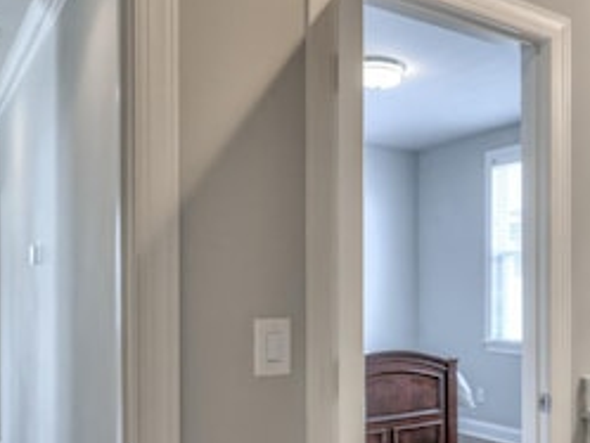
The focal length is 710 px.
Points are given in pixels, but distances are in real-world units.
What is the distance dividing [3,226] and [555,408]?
4768mm

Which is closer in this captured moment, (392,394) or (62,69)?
(62,69)

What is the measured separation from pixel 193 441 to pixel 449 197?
17.4ft

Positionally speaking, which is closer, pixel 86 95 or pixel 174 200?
pixel 174 200

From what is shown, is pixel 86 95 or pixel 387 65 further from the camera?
pixel 387 65

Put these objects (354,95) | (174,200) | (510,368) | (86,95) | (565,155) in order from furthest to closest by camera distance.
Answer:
(510,368) > (86,95) > (565,155) > (174,200) > (354,95)

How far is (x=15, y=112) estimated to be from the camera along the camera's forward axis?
17.4 ft

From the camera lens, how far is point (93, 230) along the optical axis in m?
2.90

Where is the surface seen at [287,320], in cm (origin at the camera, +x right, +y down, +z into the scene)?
(-1, 23, 169)

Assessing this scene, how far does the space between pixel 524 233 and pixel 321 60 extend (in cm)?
86

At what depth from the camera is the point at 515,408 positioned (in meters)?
5.49

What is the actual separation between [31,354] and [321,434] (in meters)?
3.36

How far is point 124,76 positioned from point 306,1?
1.49 ft

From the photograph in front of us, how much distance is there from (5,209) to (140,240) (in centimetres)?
446

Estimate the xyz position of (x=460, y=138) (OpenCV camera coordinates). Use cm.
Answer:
(152, -76, 639)

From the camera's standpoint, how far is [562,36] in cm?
214

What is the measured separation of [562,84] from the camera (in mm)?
2119

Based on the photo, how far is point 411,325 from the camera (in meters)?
6.83

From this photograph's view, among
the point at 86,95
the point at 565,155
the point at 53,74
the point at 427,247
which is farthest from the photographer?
the point at 427,247

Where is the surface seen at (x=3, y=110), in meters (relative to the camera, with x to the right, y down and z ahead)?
(-1.98, -0.76, 5.90)

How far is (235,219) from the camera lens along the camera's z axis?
1656mm

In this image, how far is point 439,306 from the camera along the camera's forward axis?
656 cm

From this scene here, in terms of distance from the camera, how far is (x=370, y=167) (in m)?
6.81
